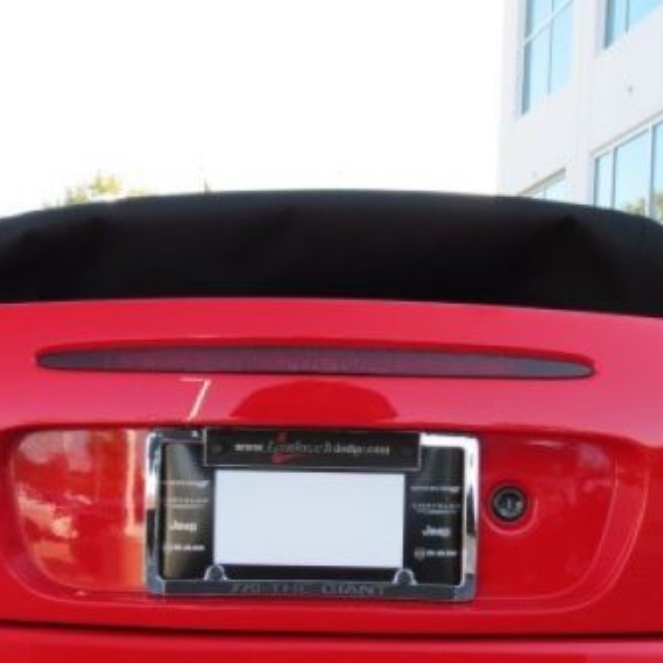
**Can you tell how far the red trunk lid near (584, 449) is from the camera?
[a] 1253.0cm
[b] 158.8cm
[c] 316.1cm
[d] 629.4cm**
[b] 158.8cm

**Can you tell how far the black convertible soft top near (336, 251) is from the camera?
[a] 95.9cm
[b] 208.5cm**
[b] 208.5cm

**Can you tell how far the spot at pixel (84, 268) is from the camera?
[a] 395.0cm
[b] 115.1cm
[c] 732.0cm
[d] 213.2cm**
[d] 213.2cm

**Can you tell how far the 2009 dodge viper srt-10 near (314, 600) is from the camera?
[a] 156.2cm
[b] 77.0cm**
[a] 156.2cm

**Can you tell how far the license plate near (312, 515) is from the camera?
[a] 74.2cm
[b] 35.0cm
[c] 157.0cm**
[c] 157.0cm

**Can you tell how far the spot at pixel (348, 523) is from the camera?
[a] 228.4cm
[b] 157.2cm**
[b] 157.2cm

